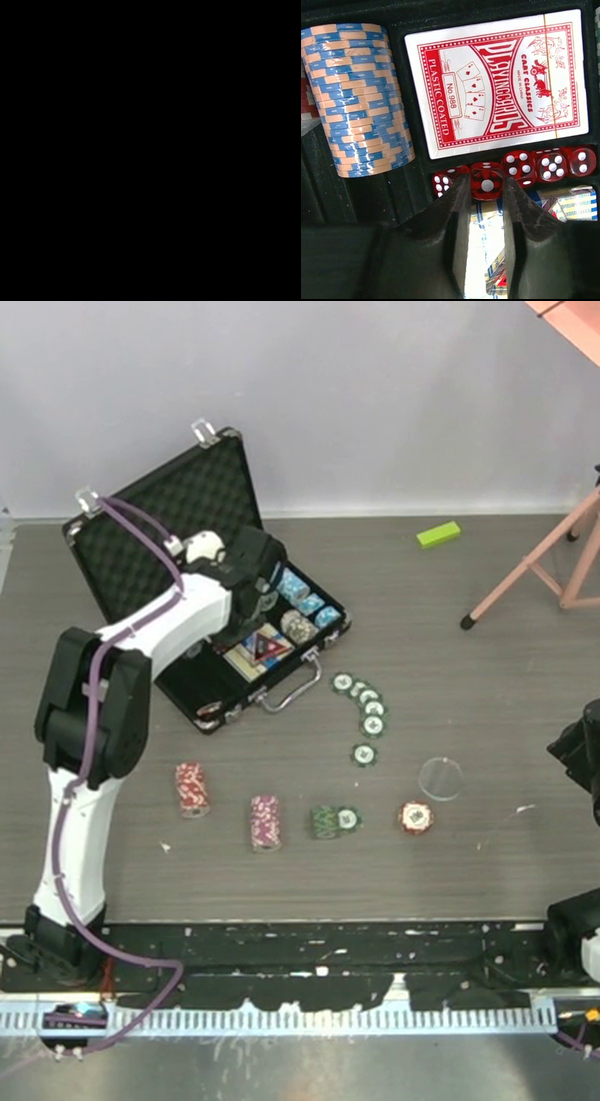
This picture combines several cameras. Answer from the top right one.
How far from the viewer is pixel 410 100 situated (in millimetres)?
145

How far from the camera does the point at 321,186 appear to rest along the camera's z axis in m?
0.179

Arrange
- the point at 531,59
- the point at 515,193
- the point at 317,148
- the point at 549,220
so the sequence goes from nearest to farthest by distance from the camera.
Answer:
the point at 549,220 < the point at 515,193 < the point at 531,59 < the point at 317,148

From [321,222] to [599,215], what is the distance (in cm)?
17.2

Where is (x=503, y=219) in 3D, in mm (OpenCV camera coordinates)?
(29, 37, 143)

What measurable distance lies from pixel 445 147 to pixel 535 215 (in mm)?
73

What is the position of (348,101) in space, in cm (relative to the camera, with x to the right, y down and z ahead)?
(-4.4, -2.1, 12.6)

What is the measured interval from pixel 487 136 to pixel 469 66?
0.038 metres

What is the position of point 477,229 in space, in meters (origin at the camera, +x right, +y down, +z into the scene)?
(0.016, 0.046, 0.155)

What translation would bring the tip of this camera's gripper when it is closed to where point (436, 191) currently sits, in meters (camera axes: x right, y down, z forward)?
(-0.026, 0.005, 0.007)

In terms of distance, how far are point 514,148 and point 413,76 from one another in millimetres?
66

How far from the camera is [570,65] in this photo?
0.440ft

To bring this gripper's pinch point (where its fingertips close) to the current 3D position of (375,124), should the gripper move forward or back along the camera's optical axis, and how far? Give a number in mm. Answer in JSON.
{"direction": "back", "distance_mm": 18}

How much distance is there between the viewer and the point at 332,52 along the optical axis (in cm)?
12.1

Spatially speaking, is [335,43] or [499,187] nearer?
[335,43]

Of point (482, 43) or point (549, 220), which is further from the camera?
point (482, 43)

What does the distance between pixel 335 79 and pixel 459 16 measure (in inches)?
2.55

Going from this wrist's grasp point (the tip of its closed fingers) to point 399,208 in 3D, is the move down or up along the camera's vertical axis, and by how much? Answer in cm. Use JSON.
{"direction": "down", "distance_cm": 1.9}

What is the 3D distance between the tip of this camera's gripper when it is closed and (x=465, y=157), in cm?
1.8

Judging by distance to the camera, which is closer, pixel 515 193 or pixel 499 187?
pixel 515 193

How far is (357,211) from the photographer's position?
17.2cm

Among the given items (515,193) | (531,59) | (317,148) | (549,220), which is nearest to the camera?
(549,220)

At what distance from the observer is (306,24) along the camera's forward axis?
0.124 meters

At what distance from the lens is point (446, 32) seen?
5.34 inches

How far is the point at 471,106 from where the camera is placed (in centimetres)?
14.3

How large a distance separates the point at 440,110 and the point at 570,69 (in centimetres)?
7.2

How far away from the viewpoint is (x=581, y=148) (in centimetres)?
14.3
